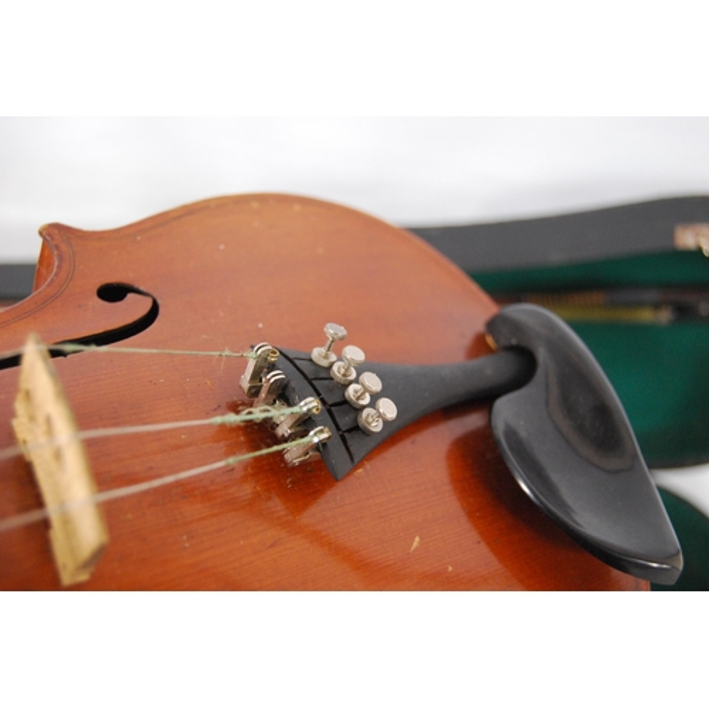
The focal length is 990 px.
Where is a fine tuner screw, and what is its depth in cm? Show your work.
Position in the image: (326, 349)
Endpoints: (319, 365), (338, 325)
Apparent size = sqrt((338 - 319)**2 + (365 - 325)**2) = 44 px
Real size ~ 1.0 cm
Depth = focal length * real size / apparent size = 990 * 1.0 / 44 = 22.5 cm
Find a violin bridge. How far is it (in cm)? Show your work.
Position in the image: (58, 467)
Endpoints: (27, 339), (84, 580)
Apparent size = sqrt((84 - 27)**2 + (580 - 339)**2) = 248 px
Real size ~ 4.6 cm
Depth = focal length * real size / apparent size = 990 * 4.6 / 248 = 18.4 cm
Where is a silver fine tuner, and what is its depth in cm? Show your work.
Position in the image: (257, 369)
Endpoints: (247, 396), (267, 342)
Apparent size = sqrt((267 - 247)**2 + (396 - 342)**2) = 58 px
Real size ~ 1.3 cm
Depth = focal length * real size / apparent size = 990 * 1.3 / 58 = 22.2 cm
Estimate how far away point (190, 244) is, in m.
0.260
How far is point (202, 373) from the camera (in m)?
0.231
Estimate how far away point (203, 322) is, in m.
0.245
